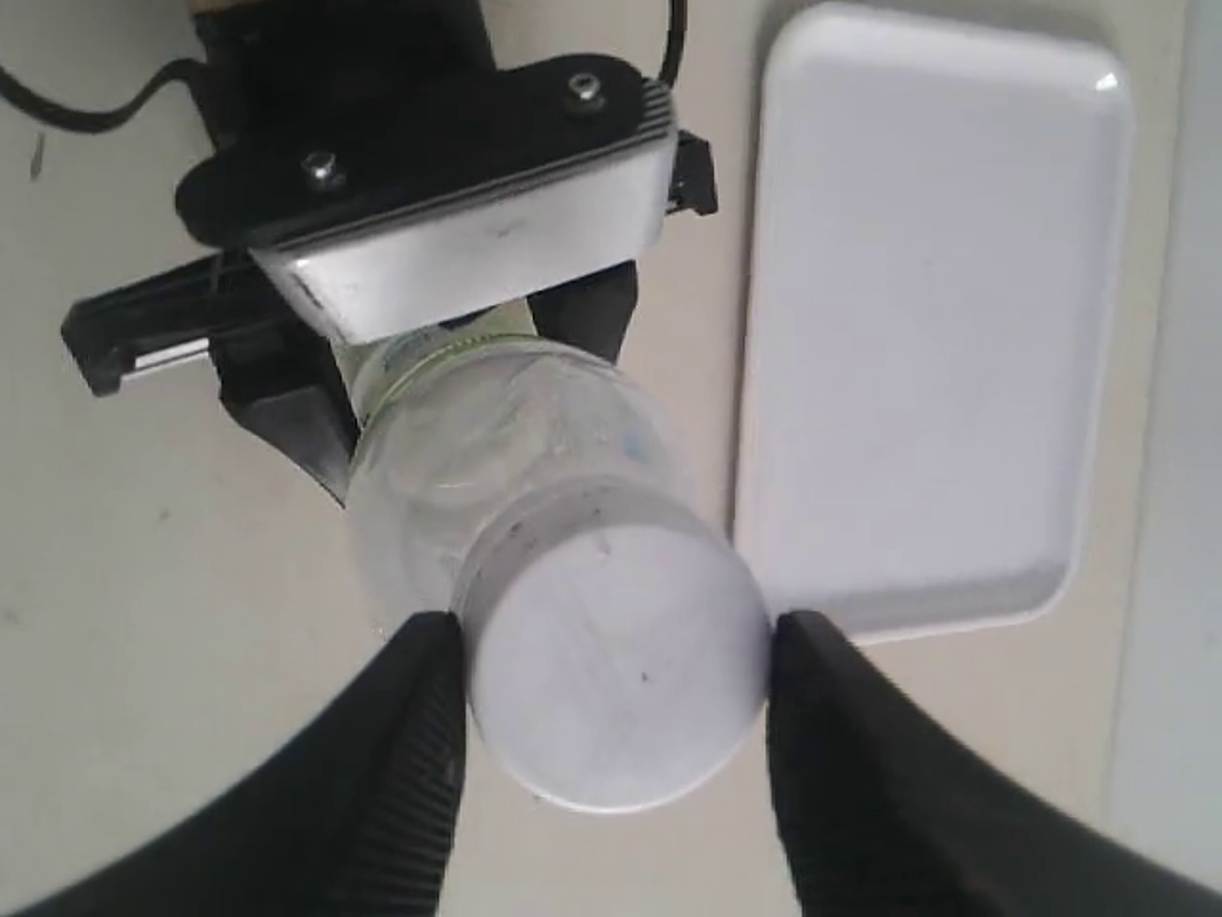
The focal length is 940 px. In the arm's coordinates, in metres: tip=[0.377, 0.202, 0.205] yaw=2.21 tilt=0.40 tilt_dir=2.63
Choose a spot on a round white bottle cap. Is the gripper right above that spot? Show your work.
Round white bottle cap: pixel (615, 669)
Spot straight below the gripper: (367, 392)
Offset right in the image ≈ -0.007 m, ignoring height (the point only appears right of the landing spot because of the viewpoint)
Offset up in the image ≈ 0.012 m, ignoring height (the point only appears below the landing spot because of the viewpoint)
Image right, in the arm's axes = (cos(yaw), sin(yaw)) = (cos(2.21), sin(2.21)) = (-0.597, 0.803)
Image up, in the arm's axes = (-sin(yaw), cos(yaw)) = (-0.803, -0.597)
Move = offset right × image right + offset up × image up = -0.007 × (-0.597, 0.803) + 0.012 × (-0.803, -0.597) = (-0.005, -0.013) m
Goal = tip + move = (0.377, 0.202) + (-0.005, -0.013) = (0.372, 0.189) m
Length of the move = √((-0.005)² + (-0.013)²) = 0.014 m
Lined up (within 0.02 m)? 0.014 < 0.02, so yes
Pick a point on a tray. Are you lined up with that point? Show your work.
Tray: pixel (934, 287)
Spot straight below the gripper: (367, 392)
Offset right in the image ≈ 0.246 m
Offset up in the image ≈ 0.036 m
Image right, in the arm's axes = (cos(yaw), sin(yaw)) = (cos(2.21), sin(2.21)) = (-0.597, 0.803)
Image up, in the arm's axes = (-sin(yaw), cos(yaw)) = (-0.803, -0.597)
Move = offset right × image right + offset up × image up = 0.246 × (-0.597, 0.803) + 0.036 × (-0.803, -0.597) = (-0.176, 0.176) m
Goal = tip + move = (0.377, 0.202) + (-0.176, 0.176) = (0.201, 0.378) m
Length of the move = √((-0.176)² + 0.176²) = 0.249 m
Lined up (within 0.02 m)? 0.249 ≥ 0.02, so no
